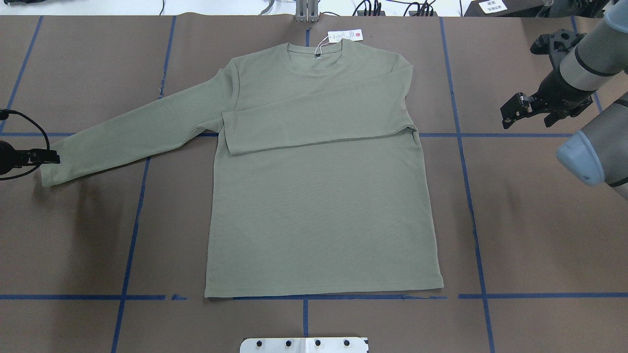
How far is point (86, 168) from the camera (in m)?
0.853
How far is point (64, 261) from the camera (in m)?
0.776
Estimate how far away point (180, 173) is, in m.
0.858
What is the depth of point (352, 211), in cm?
82.6
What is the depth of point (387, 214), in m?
0.821
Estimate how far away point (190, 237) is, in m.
0.799
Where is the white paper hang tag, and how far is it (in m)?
(354, 34), 1.018 m
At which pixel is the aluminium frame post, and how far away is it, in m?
(305, 11), 0.989 m
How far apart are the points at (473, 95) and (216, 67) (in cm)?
72.2
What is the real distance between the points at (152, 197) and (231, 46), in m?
0.484
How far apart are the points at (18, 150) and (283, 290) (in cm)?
65.1
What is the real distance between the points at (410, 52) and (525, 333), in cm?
76.3
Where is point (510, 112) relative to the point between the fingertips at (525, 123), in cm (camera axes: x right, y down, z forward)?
-7.2, -1.3, -6.8
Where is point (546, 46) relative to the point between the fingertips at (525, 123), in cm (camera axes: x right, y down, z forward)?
-4.0, -11.9, -12.5
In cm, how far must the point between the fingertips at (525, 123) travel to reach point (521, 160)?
18.3
